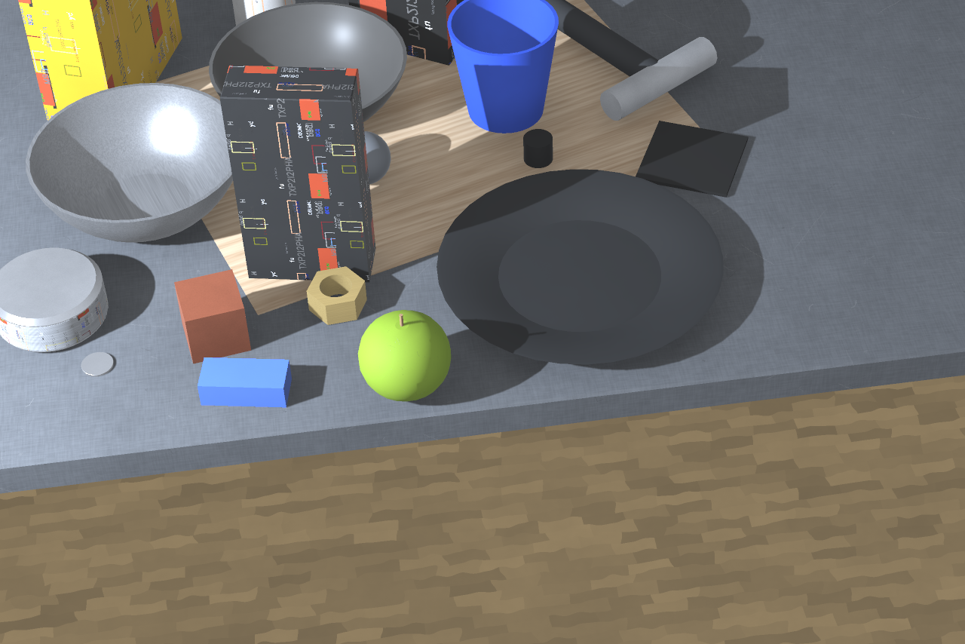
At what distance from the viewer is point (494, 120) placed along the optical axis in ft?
5.371

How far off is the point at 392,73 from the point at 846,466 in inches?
37.64

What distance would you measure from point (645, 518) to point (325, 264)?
0.915 m

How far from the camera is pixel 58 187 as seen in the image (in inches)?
62.20

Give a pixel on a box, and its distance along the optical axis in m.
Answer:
[299, 170], 1.451 m

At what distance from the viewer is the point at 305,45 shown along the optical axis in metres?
1.710

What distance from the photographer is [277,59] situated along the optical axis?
1704mm

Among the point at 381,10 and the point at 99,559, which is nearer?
the point at 381,10

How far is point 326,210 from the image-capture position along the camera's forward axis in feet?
4.845

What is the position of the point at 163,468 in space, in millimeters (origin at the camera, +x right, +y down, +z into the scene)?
(-229, 105, 1428)

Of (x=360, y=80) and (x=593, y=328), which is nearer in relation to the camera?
(x=593, y=328)

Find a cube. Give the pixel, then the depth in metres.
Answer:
[212,316], 1.445 metres

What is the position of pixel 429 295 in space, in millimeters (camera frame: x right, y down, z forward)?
(-40, -20, 1514)

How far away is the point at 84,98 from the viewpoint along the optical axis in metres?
1.607

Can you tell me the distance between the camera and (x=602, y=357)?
1.438 metres

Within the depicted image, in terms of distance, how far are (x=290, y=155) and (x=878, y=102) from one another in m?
0.521

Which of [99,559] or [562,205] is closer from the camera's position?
[562,205]

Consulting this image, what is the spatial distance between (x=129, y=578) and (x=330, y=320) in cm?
90.6

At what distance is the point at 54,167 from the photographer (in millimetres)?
1586
